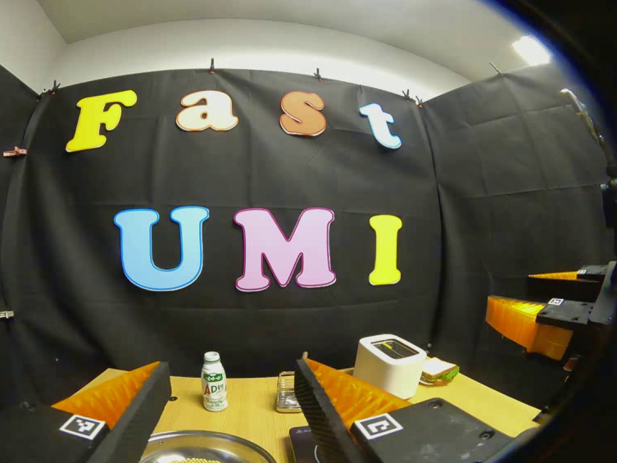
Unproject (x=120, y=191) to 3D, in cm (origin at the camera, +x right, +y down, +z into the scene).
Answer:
(-63.2, -17.1, 72.1)

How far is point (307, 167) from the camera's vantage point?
96.0 cm

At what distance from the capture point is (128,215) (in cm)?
72.7

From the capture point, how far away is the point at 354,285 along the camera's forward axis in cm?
94.8

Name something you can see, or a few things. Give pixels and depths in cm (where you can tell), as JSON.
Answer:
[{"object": "sandwich", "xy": [439, 369]}, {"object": "glass jar", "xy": [287, 389]}, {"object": "small white bottle", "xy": [214, 383], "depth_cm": 50.0}]

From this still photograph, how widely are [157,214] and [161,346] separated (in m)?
0.526

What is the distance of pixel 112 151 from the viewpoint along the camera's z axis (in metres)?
0.724

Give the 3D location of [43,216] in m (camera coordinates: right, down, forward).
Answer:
(-0.943, -0.083, 0.586)

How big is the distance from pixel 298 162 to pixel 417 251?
2.077 ft

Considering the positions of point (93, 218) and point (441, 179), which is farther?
point (441, 179)

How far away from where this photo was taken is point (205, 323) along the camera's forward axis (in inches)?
30.61

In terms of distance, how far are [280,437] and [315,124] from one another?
46.09 inches

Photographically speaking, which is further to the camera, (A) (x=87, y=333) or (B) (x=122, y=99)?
(B) (x=122, y=99)

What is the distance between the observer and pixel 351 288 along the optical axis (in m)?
0.944

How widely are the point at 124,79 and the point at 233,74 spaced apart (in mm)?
504

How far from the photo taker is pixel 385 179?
1056mm

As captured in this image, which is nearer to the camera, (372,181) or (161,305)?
(161,305)

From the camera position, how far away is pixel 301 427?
0.410 meters
